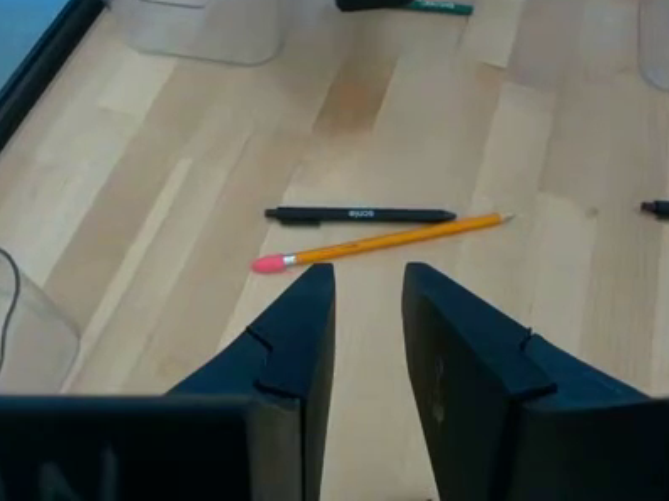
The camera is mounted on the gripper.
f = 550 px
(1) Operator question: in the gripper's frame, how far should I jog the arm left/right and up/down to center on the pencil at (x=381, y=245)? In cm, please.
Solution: The gripper should go 3.6 centimeters to the right and 11.3 centimeters down.
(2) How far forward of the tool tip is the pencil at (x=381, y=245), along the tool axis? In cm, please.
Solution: About 27.5 centimeters.
